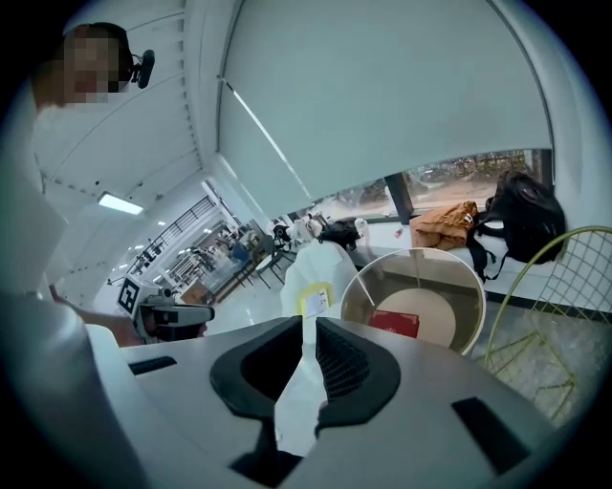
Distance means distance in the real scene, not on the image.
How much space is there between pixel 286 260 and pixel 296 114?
2248 mm

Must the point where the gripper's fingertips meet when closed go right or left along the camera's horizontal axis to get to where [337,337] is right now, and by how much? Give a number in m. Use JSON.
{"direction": "right", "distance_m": 0.025}

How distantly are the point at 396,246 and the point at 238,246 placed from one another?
2784mm

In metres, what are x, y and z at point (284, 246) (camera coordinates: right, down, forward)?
(-0.399, -0.019, 2.567)

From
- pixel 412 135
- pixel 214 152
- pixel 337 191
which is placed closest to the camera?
pixel 412 135

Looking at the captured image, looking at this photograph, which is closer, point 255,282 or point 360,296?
point 360,296

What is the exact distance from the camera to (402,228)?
0.927 metres

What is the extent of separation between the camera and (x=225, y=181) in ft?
8.970

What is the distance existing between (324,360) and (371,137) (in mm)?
973

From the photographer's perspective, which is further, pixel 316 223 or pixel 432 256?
pixel 316 223

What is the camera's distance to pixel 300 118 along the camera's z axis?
852mm

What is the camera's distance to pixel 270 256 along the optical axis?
2.135 meters

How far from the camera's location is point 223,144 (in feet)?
6.605

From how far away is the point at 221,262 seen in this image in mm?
3866

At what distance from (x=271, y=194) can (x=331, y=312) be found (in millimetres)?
1841

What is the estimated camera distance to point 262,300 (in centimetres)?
209.9

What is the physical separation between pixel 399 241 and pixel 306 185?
0.997 meters

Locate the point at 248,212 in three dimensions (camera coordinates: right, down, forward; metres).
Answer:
(-1.300, -0.789, 3.028)

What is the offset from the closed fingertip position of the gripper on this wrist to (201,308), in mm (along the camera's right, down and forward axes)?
(-170, 50, 94)

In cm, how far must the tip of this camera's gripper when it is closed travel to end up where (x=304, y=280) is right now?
132.7

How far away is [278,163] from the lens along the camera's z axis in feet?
4.693

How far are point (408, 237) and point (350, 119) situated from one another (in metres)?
0.809

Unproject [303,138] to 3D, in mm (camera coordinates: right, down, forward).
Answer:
(-24, -862, 980)

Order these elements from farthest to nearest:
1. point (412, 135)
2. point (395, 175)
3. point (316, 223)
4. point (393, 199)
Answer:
point (316, 223) → point (393, 199) → point (395, 175) → point (412, 135)

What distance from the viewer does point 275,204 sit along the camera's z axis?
2.229 metres

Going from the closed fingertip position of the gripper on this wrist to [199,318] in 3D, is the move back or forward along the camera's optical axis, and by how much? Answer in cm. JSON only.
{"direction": "forward", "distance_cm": 8.4}
